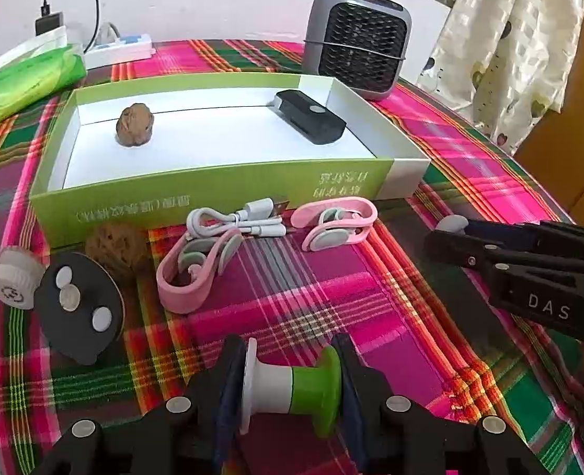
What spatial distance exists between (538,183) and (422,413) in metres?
0.436

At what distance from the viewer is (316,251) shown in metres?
0.173

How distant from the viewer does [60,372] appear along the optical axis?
9.9 cm

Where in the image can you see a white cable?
(235, 219)

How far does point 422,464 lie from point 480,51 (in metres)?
0.873

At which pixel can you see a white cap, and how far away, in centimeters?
(16,277), 9.8 centimeters

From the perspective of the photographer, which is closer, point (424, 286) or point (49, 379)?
point (49, 379)

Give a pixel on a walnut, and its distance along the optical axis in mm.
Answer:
(134, 125), 194 mm

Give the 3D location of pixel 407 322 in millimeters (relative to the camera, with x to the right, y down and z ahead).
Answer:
(59, 42, 152)

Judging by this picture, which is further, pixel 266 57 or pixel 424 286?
pixel 266 57

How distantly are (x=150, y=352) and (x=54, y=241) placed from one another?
8.0 centimetres

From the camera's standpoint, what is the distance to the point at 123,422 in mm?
93

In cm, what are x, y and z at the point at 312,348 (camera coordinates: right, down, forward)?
(0.9, 4.8, 13.3)

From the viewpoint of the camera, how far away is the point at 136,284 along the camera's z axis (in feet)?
0.448

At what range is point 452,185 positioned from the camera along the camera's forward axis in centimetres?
26.4

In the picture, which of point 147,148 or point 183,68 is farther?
point 183,68

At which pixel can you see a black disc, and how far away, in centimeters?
(83, 306), 10.6 centimeters

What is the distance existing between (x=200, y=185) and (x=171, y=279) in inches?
1.88

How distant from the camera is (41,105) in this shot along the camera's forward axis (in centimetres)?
24.4

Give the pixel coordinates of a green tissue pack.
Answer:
(28, 81)

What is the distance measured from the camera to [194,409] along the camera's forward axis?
7.1 centimetres

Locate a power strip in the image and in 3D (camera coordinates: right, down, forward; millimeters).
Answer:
(119, 47), at (-232, -266, 339)

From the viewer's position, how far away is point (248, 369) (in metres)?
0.094
